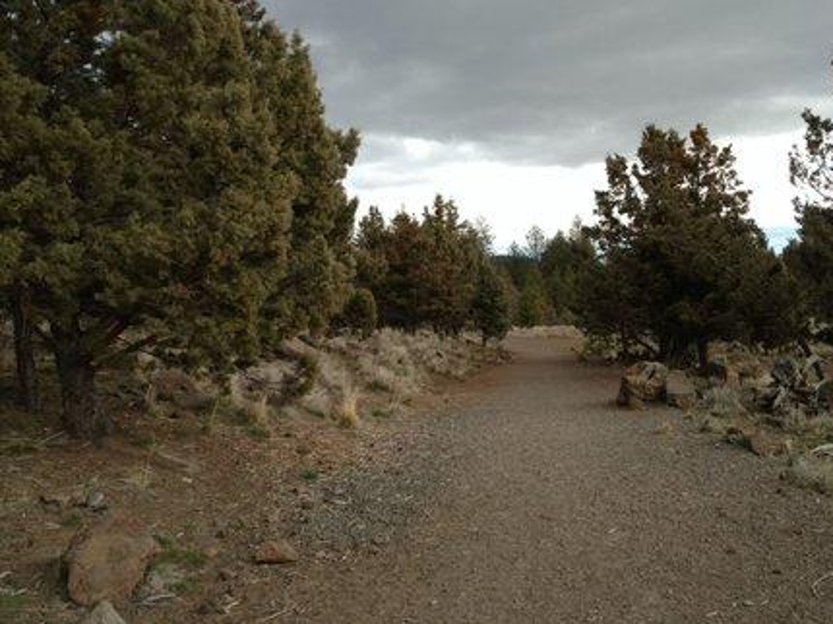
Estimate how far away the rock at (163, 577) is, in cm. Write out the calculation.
Edges: (145, 579), (185, 579)
Physical size ≈ 32.5 cm
Apparent size = 185 − 145 = 40 px
Focal length ≈ 800 px
Distance from the camera = focal length × physical size / apparent size = 800 × 32.5 / 40 = 650.0 cm
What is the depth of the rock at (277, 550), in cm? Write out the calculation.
Edges: (253, 556), (297, 555)
Physical size ≈ 39.2 cm
Apparent size = √((297 − 253)² + (556 − 555)²) = 44 px
Distance from the camera = focal length × physical size / apparent size = 800 × 39.2 / 44 = 712.7 cm
